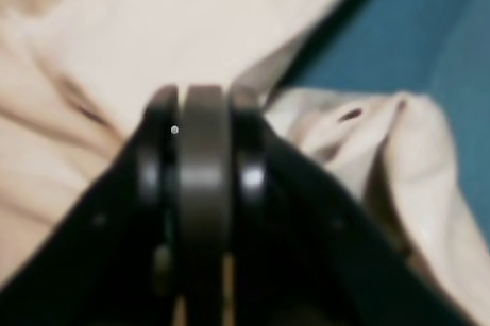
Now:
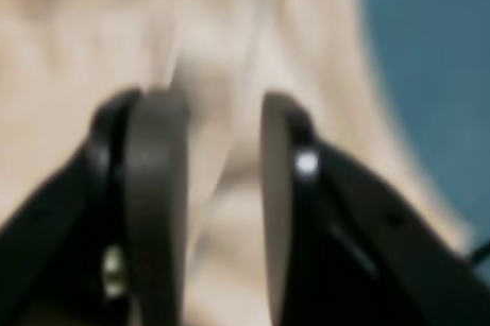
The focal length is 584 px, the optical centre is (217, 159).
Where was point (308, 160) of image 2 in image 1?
on the gripper
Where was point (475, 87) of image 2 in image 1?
out of view
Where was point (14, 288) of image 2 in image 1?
on the gripper
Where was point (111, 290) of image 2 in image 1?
on the gripper
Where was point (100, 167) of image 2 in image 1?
on the gripper
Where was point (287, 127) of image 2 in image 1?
on the gripper
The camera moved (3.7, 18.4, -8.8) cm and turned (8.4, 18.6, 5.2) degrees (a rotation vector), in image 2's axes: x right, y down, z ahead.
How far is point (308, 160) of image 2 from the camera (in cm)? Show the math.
Same point in image 1: it moves with the camera, so can't triangulate
Depth ≈ 9.0 cm
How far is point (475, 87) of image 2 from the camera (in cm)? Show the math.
Same point in image 1: out of view, so can't triangulate
Depth ≈ 20.0 cm
